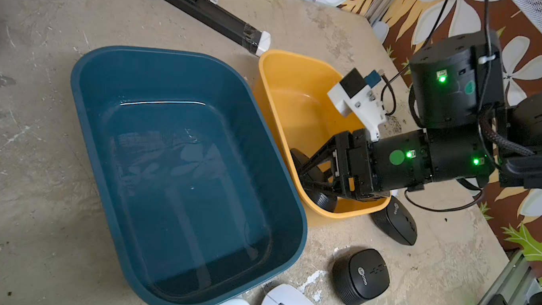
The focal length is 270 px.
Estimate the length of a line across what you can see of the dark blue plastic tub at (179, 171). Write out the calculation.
Real size ~ 16.2 cm
Edge pixels: (99, 194), (274, 142)
Size in the image = sqrt((274 - 99)**2 + (194 - 142)**2) = 183 px
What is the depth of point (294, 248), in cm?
26.5
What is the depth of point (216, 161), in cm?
32.4
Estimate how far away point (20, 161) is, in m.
0.23
